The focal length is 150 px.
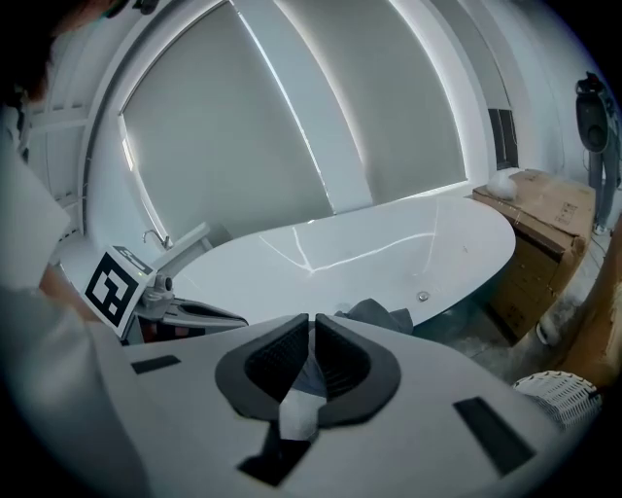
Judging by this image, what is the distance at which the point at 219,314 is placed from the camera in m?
0.171

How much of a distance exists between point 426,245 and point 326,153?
0.659 metres

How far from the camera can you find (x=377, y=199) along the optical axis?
2.824 feet

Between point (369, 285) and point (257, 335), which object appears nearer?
point (257, 335)

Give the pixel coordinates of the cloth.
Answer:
[390,316]

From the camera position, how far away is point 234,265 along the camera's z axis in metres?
0.738

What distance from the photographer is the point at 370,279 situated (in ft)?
2.505

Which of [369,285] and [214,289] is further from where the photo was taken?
[369,285]

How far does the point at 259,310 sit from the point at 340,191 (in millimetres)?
760

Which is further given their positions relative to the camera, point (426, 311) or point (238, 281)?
point (238, 281)

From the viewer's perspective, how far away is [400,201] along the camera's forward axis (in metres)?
0.640

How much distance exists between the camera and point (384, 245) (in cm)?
71.3

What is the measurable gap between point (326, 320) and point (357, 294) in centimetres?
74.7

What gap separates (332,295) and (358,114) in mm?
1032

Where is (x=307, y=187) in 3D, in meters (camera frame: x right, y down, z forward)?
(-0.032, -0.352, 0.874)

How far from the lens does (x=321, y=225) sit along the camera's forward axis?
2.448ft

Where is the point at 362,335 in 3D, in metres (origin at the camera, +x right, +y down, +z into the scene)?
(0.028, 0.051, 0.072)

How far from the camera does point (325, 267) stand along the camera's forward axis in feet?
2.676
